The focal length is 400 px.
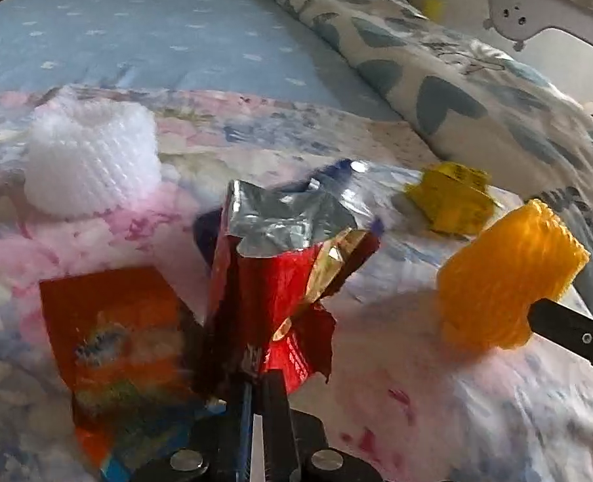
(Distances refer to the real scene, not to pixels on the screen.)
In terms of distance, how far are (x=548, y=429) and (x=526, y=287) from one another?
8.4 centimetres

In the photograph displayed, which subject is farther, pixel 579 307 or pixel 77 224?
pixel 579 307

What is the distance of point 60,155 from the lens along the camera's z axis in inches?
7.14

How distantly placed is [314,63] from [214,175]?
0.688m

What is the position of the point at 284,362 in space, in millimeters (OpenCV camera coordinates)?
(-3, 38, 123)

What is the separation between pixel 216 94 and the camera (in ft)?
1.824

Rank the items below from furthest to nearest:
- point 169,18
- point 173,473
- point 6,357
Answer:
1. point 169,18
2. point 6,357
3. point 173,473

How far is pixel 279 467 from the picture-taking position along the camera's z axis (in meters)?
0.073

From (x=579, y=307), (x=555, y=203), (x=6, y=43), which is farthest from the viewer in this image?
(x=6, y=43)

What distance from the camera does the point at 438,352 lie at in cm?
20.4

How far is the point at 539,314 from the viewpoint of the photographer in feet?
0.589

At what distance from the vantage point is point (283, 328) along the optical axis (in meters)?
0.115

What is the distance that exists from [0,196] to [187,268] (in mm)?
139

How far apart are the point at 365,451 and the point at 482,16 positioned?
1669 mm

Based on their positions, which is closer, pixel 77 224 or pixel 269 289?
pixel 269 289

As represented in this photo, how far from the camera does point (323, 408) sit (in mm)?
163

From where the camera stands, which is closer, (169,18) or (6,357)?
(6,357)

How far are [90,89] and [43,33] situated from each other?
48.6 cm

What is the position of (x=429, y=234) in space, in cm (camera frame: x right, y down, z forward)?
(9.7, -0.6, 28.5)

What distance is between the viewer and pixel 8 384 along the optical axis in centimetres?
12.8

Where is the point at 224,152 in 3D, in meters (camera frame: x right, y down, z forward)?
(-0.053, -0.067, 0.298)

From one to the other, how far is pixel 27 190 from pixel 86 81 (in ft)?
1.492

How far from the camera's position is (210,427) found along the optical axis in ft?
0.287
